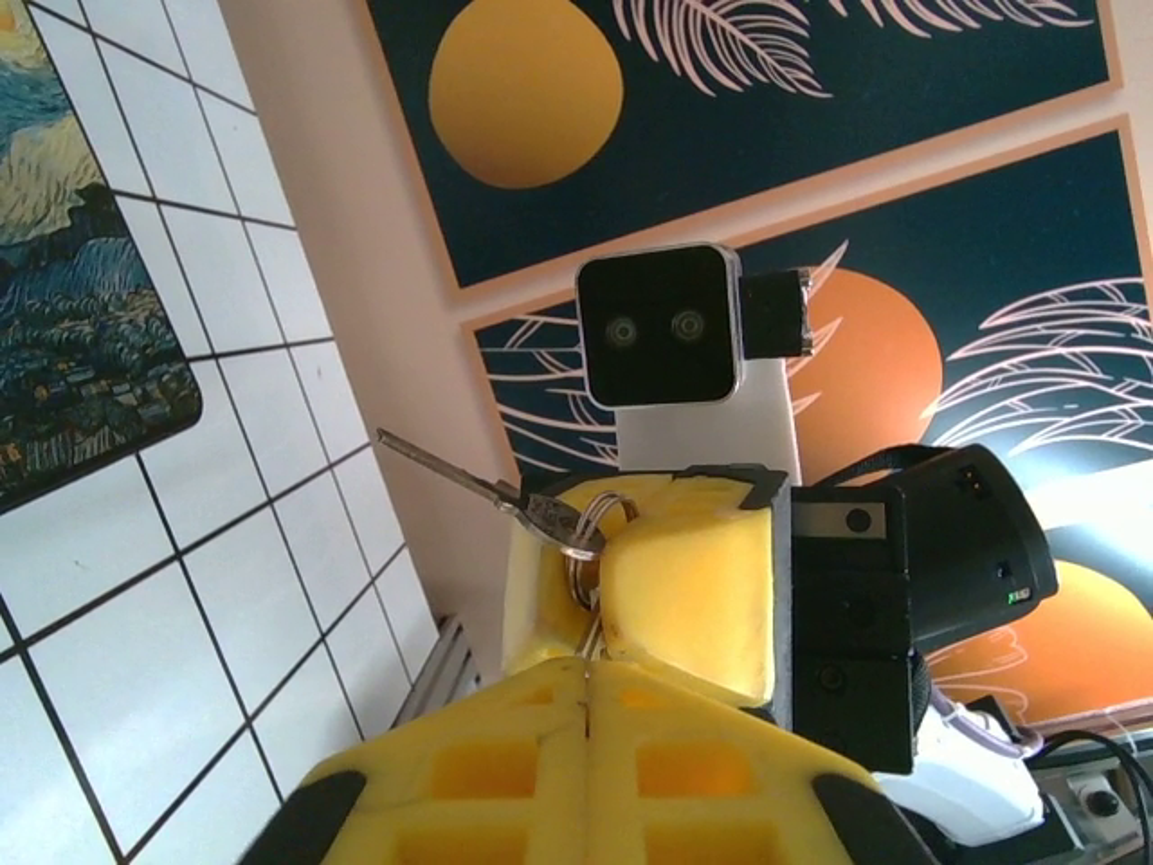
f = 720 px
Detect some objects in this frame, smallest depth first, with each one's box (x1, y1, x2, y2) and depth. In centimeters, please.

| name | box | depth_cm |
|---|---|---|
| starry night painting mat | [0, 5, 202, 512] | 23.4 |
| starry night painting mat | [366, 0, 1112, 290] | 66.0 |

